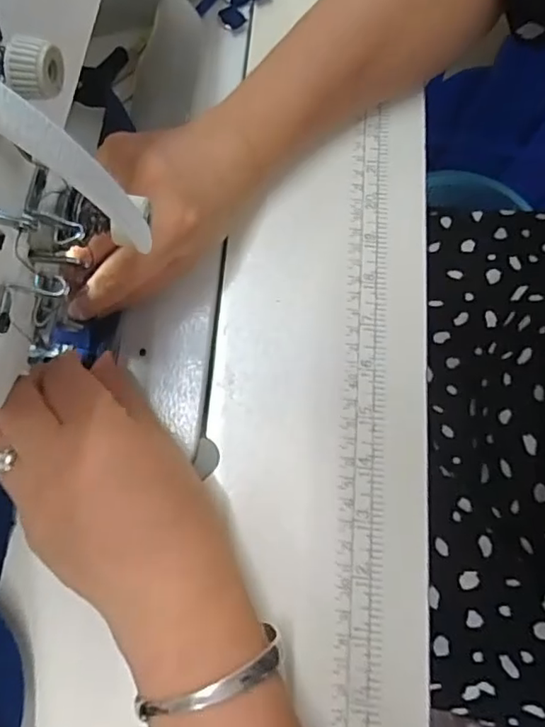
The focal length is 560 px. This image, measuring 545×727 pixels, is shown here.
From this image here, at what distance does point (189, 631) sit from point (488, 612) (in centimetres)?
29.0

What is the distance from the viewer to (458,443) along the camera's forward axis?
0.501 metres

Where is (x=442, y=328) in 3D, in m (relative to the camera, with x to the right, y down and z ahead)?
(0.149, -0.035, 0.500)

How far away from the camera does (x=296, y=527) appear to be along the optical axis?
0.311 meters

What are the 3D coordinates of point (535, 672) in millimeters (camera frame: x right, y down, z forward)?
(178, 202, 435)

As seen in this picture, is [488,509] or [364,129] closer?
[364,129]

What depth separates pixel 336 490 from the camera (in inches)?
12.35

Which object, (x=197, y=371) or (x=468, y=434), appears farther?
(x=468, y=434)

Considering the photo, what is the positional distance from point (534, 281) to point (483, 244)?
0.054 m

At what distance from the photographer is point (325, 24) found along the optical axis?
0.962 feet

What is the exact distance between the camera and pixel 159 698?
0.814 ft

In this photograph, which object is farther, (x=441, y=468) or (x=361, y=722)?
(x=441, y=468)

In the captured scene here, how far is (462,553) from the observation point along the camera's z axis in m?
0.470

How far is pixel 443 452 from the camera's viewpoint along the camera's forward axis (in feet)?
1.648

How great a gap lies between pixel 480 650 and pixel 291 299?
0.292m

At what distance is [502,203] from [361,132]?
0.623 m

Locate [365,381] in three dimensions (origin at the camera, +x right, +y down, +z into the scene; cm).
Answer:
(5.2, 0.7, 32.3)

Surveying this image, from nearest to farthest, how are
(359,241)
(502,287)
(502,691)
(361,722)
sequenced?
(361,722)
(359,241)
(502,691)
(502,287)

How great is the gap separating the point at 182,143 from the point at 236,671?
24.2cm

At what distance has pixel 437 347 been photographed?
1.678 ft

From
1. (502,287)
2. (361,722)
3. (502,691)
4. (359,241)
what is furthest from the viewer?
(502,287)

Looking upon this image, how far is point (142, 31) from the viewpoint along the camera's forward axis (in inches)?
14.14

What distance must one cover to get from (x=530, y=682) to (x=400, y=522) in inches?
5.46
